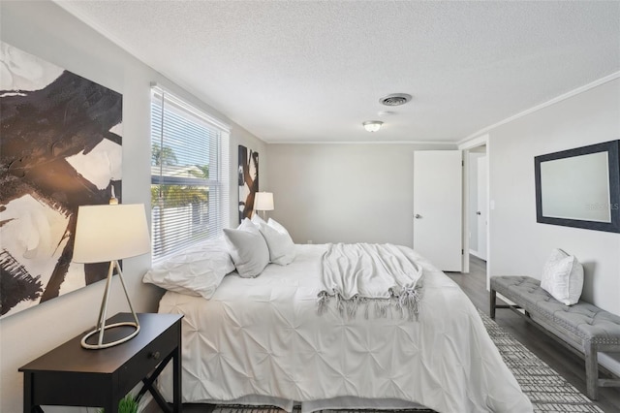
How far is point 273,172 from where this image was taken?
498 cm

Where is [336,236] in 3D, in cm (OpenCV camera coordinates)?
(49, 55, 496)

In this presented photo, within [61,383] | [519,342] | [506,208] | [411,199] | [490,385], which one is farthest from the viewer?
[411,199]

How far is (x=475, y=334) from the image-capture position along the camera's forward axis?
1.69 m

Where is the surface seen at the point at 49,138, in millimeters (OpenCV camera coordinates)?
(-1162, -305, 1200)

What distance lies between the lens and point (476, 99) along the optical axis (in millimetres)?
2602

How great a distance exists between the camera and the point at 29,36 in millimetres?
1156

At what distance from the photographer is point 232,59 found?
1804 millimetres

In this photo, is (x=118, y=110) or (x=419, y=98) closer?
(x=118, y=110)

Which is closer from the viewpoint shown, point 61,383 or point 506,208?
point 61,383

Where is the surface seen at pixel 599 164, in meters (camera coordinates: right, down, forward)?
(2.31, -0.34, 2.15)

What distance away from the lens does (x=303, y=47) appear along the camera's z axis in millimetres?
1648

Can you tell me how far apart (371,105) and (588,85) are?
1.76 metres

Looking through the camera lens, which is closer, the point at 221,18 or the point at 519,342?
the point at 221,18

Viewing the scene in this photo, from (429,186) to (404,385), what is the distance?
3638mm

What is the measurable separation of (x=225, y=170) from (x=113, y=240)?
212 cm

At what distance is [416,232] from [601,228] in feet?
8.69

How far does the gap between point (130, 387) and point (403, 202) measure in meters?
4.55

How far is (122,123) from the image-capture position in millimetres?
1632

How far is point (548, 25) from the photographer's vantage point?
145cm

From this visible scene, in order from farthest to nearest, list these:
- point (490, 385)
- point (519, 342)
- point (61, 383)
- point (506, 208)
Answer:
point (506, 208) > point (519, 342) > point (490, 385) > point (61, 383)

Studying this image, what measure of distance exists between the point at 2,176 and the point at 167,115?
49.9 inches

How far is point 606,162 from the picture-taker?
82.2 inches
